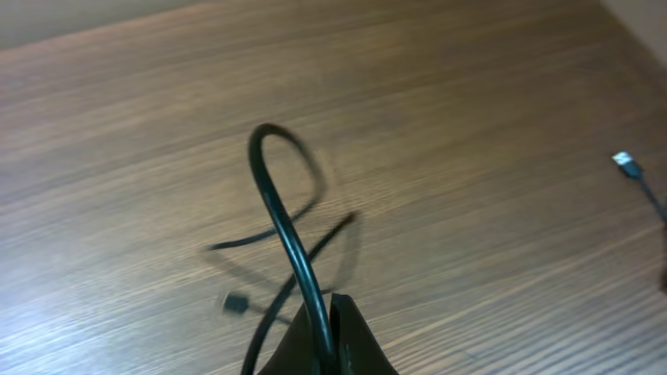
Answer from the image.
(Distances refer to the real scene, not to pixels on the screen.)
The vector from the spot at x=350, y=73 to the spot at x=344, y=18 has a length of 10 cm.
The vector from the spot at x=26, y=45 to the spot at x=193, y=254 has a length of 38 cm.
The vector from the spot at x=659, y=55 to the spot at x=136, y=56 has a length of 71 cm.
Of the spot at x=546, y=197 and the spot at x=26, y=45, the one nearer the lens is the spot at x=546, y=197.
